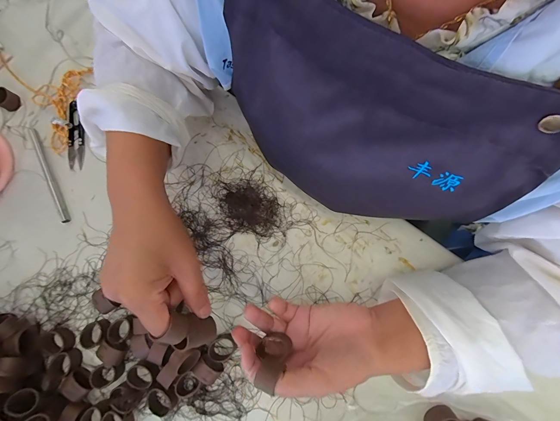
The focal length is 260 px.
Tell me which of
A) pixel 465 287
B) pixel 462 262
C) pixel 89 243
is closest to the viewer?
pixel 465 287

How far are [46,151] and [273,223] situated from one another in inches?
13.48

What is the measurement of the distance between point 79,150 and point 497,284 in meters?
0.525

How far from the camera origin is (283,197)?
351 mm

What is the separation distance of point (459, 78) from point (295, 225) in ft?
0.765

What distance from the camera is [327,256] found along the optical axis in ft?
1.092

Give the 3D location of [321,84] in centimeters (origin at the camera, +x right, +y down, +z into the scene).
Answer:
(3.0, -9.2, 19.4)

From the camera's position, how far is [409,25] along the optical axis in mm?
162

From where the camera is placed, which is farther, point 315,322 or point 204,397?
point 204,397

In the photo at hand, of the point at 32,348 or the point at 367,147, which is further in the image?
the point at 32,348

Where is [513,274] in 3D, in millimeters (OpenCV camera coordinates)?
(210, 57, 237)

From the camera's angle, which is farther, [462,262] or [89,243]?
[89,243]

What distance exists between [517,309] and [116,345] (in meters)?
0.406

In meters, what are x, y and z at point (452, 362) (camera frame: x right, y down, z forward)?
(0.146, 0.129, 0.223)

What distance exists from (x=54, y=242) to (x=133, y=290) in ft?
0.811

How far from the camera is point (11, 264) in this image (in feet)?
1.148

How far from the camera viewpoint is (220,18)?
21.3 cm

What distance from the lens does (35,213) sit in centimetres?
36.1

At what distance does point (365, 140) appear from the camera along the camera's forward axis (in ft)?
0.684

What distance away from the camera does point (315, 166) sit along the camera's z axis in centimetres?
25.2

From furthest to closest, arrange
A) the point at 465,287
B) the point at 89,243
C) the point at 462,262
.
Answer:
the point at 89,243 > the point at 462,262 > the point at 465,287

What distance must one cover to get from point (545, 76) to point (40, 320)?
0.534 metres

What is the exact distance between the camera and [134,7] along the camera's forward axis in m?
0.234
